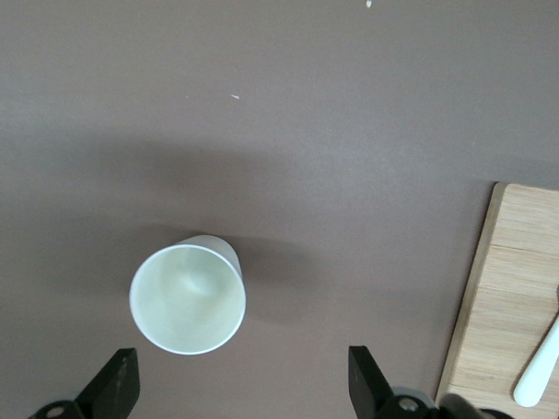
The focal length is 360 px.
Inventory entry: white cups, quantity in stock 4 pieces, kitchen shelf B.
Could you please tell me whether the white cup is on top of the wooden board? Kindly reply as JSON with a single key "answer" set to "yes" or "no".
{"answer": "no"}
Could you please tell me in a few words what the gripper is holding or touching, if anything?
Nothing at all
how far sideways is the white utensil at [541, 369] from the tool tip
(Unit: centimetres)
right by 25.0
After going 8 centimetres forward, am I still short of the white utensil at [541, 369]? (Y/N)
Y
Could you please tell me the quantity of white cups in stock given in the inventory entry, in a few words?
4 pieces
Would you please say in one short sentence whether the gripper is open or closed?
The gripper is open.
